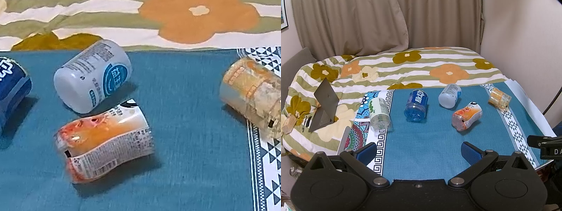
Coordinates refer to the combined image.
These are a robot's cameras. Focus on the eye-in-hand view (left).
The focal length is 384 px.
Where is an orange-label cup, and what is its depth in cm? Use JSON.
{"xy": [103, 145], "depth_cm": 33.9}
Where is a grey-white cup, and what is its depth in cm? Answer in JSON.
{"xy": [93, 81], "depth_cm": 39.6}
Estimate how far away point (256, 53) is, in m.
0.523
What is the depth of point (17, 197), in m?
0.361
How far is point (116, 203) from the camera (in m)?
0.361
